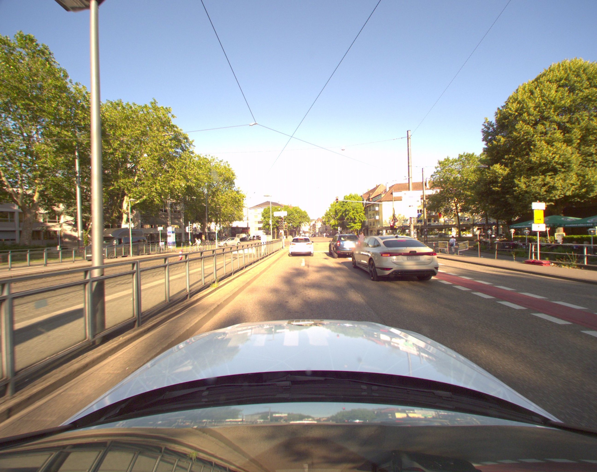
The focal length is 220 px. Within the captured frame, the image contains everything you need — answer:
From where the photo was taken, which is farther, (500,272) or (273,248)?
(273,248)

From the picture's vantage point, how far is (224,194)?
51.3 metres

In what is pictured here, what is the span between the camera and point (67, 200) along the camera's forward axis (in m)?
31.3

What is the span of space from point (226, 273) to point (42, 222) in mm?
56096

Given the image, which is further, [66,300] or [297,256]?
[297,256]

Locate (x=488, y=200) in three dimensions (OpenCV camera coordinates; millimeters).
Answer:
(23502, -4251, 28289)

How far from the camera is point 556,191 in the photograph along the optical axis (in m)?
19.8

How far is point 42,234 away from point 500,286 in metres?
62.8

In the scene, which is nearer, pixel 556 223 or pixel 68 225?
pixel 556 223

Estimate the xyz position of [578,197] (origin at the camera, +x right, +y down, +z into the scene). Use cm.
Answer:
(2561, -341, 2074)

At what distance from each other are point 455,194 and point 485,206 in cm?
881

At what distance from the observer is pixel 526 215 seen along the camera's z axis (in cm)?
2738

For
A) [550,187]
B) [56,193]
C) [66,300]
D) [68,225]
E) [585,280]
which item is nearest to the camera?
[66,300]

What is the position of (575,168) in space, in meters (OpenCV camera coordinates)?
(24.13, -5.76, 19.78)

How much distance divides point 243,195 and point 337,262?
4793 centimetres

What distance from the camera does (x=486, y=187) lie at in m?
25.5

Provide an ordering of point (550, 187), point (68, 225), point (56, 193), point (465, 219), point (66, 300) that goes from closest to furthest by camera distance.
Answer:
point (66, 300) < point (550, 187) < point (56, 193) < point (68, 225) < point (465, 219)

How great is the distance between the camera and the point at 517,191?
2213 cm

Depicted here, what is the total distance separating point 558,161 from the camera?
19.8 metres

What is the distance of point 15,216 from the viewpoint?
37746mm

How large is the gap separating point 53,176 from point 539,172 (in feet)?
174

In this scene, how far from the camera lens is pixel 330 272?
356 inches

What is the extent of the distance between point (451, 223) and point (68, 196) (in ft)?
257
